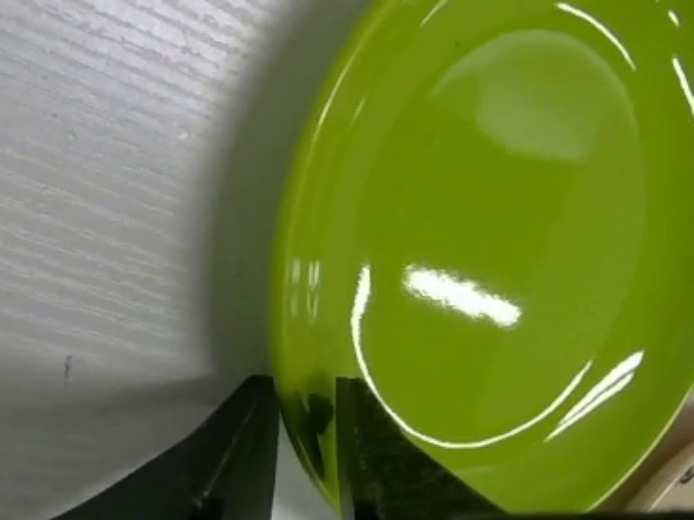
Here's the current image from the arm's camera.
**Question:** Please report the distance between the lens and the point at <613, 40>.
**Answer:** The point at <613, 40> sits about 0.174 m away.

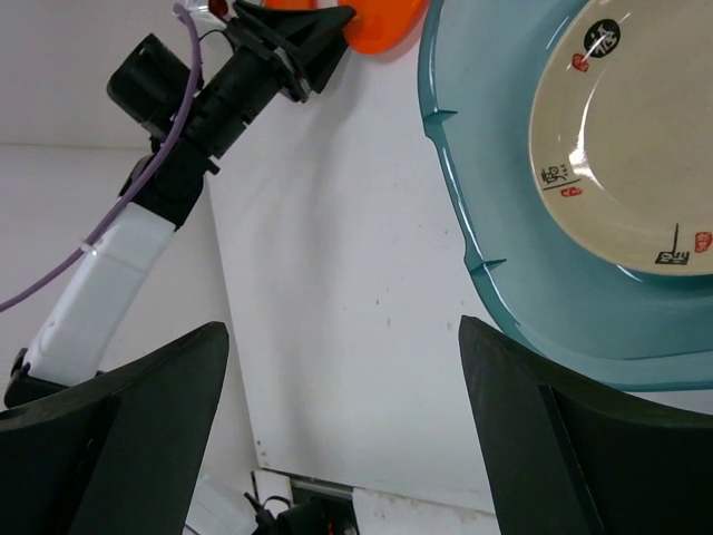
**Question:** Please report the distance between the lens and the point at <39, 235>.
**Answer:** The point at <39, 235> sits about 0.839 m away.

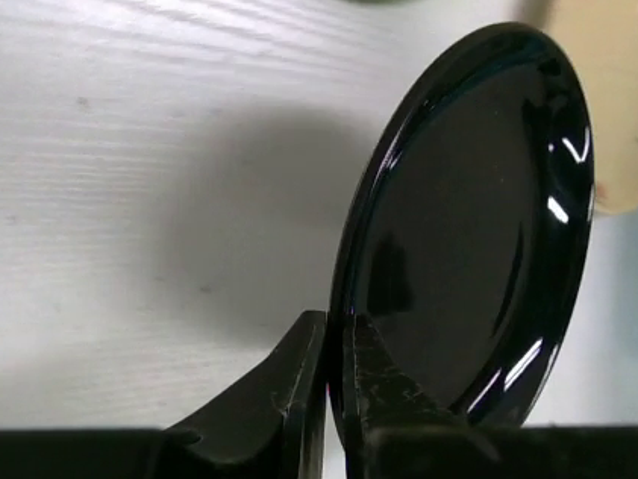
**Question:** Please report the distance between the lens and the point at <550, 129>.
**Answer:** The point at <550, 129> sits about 0.192 m away.

